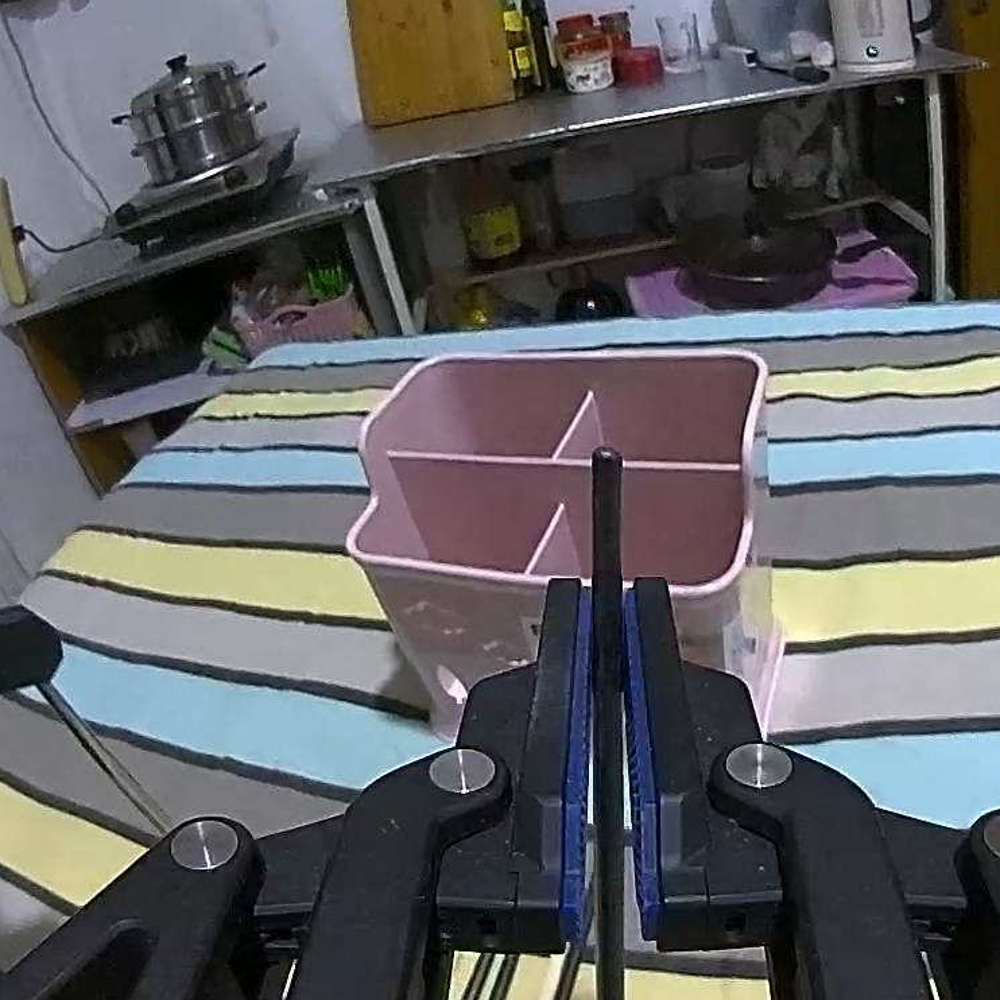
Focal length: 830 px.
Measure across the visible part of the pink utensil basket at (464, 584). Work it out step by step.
Real span ≈ 15.1 cm
Edge pixels: (348, 549), (755, 533)
Apparent span = √((755 - 348)² + (549 - 533)²) = 407 px
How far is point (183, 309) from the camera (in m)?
1.477
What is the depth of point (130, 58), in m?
1.498
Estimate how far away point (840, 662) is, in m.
0.337
